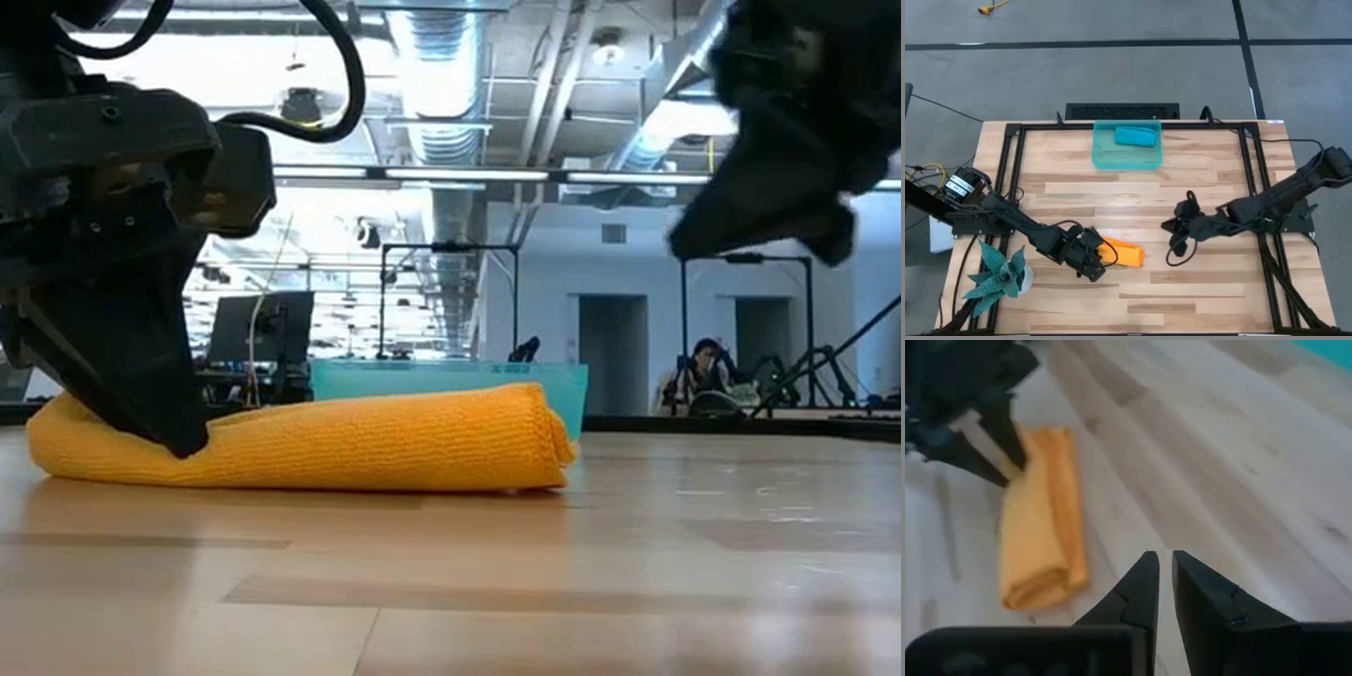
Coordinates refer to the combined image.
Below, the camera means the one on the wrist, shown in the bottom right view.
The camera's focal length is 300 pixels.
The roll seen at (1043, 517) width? My estimate is 7.7 cm.
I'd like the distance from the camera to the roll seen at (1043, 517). I'd estimate 26.4 cm.
